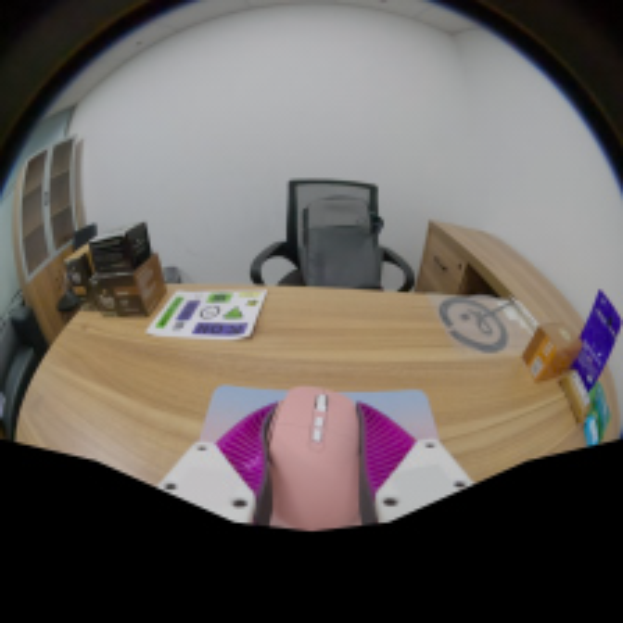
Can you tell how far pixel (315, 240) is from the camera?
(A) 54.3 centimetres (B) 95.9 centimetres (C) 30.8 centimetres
B
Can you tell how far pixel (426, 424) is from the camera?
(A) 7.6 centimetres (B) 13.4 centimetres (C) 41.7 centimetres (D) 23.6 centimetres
D
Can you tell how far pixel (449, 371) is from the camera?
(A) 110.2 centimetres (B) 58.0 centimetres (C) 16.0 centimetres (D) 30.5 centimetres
D
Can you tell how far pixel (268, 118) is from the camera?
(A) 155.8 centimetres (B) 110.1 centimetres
B
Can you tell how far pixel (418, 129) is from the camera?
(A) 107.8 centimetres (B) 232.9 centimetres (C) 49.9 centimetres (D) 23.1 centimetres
A
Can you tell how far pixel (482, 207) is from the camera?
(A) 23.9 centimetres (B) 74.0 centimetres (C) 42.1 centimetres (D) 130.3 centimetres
D
